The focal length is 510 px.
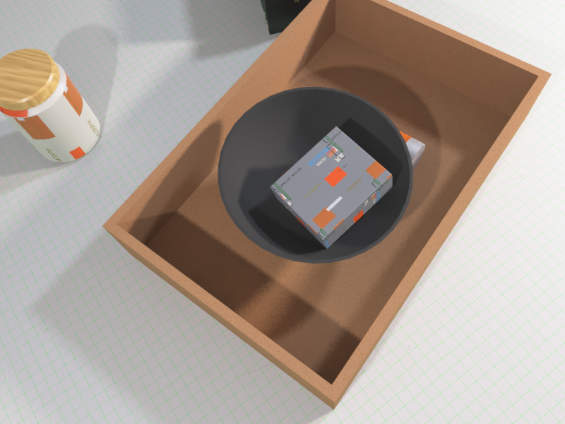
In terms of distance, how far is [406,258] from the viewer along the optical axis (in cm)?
51.4

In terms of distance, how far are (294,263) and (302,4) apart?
1.060ft

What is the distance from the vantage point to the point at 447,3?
0.657m

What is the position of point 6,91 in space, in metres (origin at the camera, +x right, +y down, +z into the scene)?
(-0.271, -0.118, 0.503)

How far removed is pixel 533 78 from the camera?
514mm

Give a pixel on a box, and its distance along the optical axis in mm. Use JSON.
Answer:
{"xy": [332, 186], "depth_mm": 461}

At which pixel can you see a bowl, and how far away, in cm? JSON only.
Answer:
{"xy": [284, 143], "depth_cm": 52.8}

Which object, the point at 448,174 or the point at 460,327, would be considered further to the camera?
the point at 448,174

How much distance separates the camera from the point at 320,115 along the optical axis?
52.3cm

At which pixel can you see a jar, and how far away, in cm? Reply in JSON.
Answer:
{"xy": [46, 106], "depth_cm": 51.5}

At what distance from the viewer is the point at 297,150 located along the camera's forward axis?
1.741 feet

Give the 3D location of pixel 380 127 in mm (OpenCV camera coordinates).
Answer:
(96, -83, 502)

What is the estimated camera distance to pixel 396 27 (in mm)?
576

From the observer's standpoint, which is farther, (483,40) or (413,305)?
(483,40)

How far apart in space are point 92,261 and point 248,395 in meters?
0.218

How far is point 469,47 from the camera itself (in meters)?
0.534

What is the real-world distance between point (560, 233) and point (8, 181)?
605 millimetres

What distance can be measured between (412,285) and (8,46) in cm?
61.0

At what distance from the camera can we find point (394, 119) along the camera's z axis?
58.5cm

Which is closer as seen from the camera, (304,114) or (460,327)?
(460,327)
